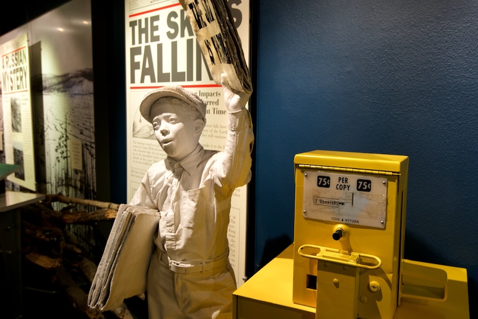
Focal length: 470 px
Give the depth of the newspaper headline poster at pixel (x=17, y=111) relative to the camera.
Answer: Around 318.3 cm
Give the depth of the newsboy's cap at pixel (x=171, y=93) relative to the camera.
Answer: Around 158.9 cm
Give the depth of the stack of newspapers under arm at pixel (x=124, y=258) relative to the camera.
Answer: Around 159.0 cm
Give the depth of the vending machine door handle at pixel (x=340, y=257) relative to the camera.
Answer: Around 117.6 cm
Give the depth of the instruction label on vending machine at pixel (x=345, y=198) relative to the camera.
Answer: Around 120.0 cm
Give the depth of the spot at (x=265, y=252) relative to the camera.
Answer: Around 197.9 cm
